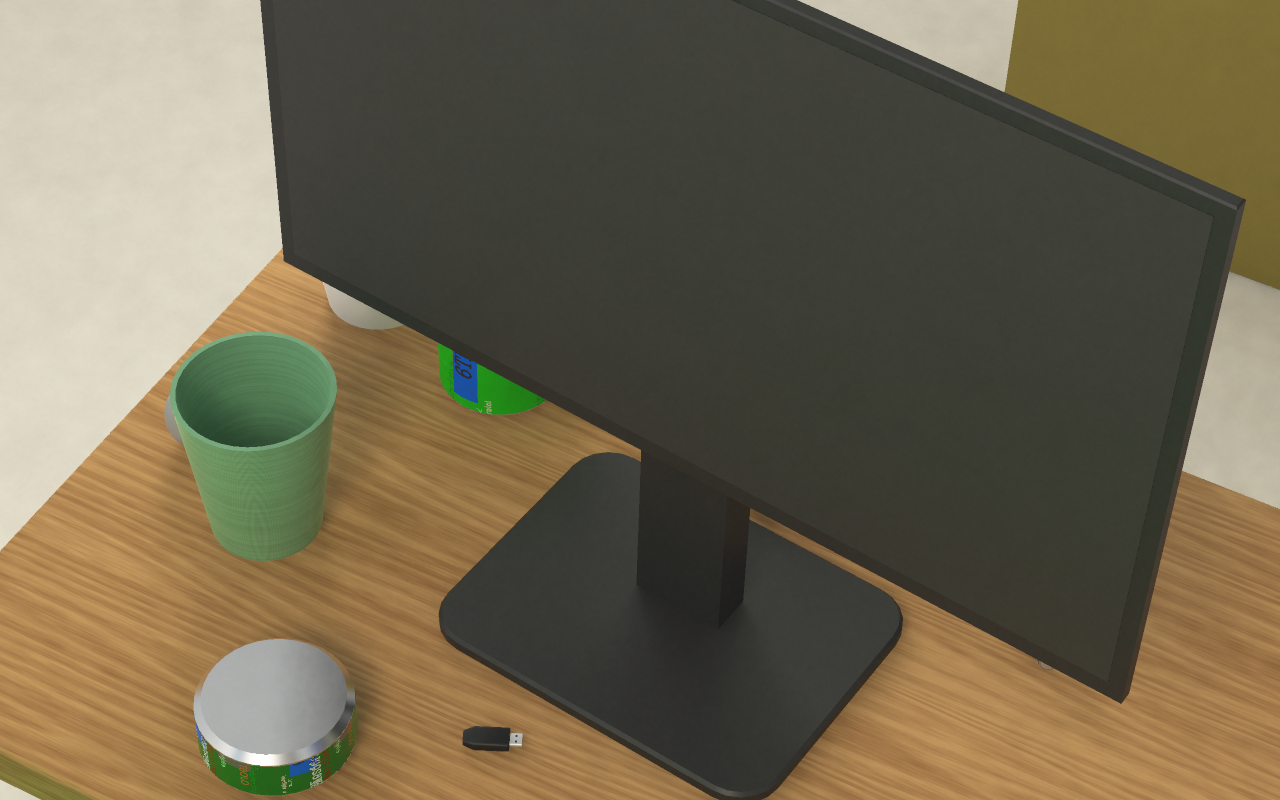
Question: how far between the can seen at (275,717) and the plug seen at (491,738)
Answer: The distance is about 0.12 m.

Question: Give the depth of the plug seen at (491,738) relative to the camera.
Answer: I'd estimate 1.54 m.

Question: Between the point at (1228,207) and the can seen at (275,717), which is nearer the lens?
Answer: That would be the point at (1228,207).

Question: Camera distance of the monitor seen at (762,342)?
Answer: That's 1.40 m.

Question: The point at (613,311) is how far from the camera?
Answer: Roughly 1.45 m from the viewpoint.

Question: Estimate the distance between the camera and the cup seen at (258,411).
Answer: It's roughly 1.63 m from the lens.

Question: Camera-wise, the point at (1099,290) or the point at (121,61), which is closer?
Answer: The point at (1099,290) is closer.

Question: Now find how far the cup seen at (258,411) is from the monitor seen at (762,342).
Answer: Around 0.37 m.

